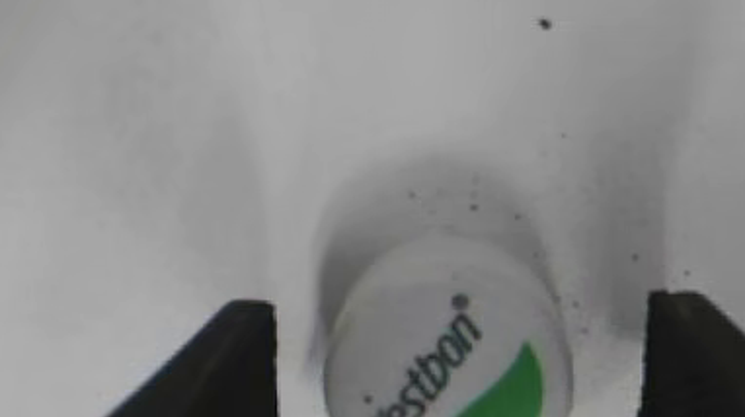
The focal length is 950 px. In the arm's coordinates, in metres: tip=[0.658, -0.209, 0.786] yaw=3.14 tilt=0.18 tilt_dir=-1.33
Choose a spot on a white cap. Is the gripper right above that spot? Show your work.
White cap: pixel (451, 388)
Where the gripper would land: (463, 368)
Offset right in the picture: about -0.001 m
Offset up in the picture: about 0.001 m
Picture right, in the arm's axes = (cos(yaw), sin(yaw)) = (cos(3.14), sin(3.14)) = (-1.000, 0.002)
Picture up, in the arm's axes = (-sin(yaw), cos(yaw)) = (-0.002, -1.000)
Move = offset right * picture right + offset up * picture up = -0.001 * (-1.000, 0.002) + 0.001 * (-0.002, -1.000) = (0.001, -0.001) m
Goal = tip + move = (0.658, -0.209) + (0.001, -0.001) = (0.659, -0.210) m
Distance to move = sqrt(0.001^2 + (-0.001)^2) = 0.001 m
Lined up (within 0.02 m)? 0.001 < 0.02, so yes
